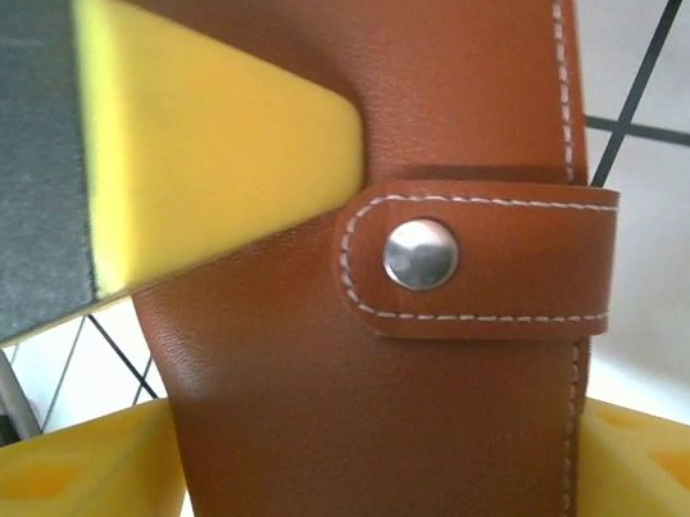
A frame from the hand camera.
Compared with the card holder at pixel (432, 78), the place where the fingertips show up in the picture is lower.
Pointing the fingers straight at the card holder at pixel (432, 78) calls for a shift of 9 mm to the right and 60 mm up.
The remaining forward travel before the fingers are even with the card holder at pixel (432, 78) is 7 mm.
